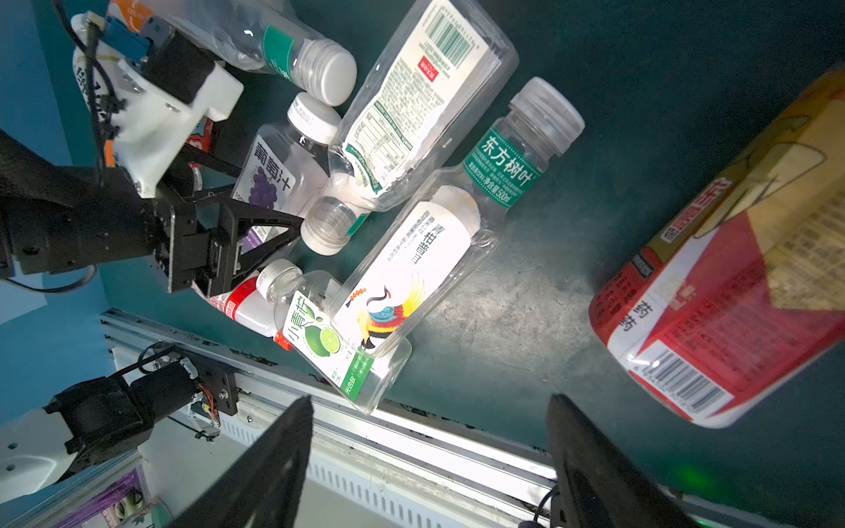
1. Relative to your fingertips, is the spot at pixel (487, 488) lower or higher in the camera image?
Lower
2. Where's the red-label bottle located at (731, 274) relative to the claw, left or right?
Right
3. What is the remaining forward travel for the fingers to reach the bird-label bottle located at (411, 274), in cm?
Roughly 9 cm
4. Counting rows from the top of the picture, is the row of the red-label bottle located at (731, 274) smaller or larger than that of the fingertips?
Smaller
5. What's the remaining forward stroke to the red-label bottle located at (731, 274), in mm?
Roughly 38 mm
